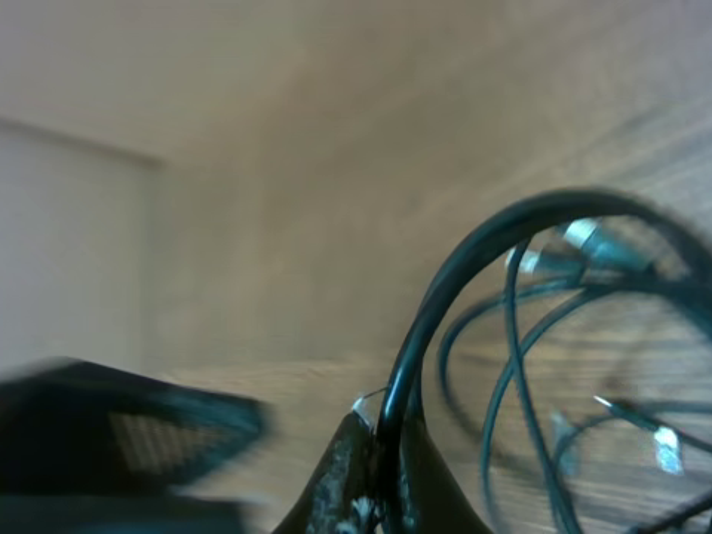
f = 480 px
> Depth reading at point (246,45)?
587 mm.
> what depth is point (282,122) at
589 mm.
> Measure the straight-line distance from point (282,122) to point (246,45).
101 mm.
